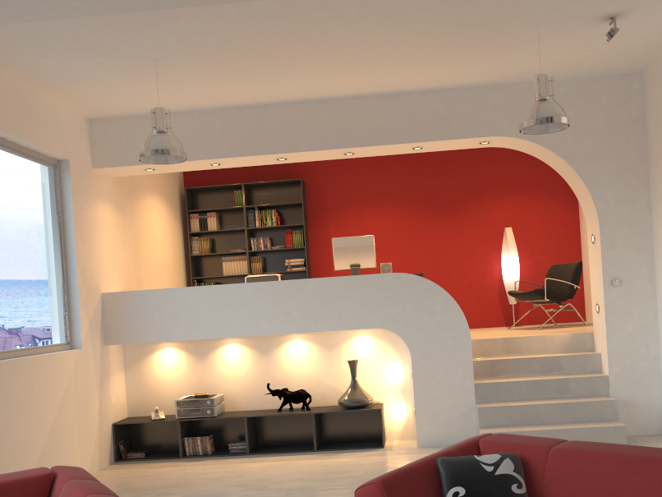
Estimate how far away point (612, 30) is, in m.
5.495
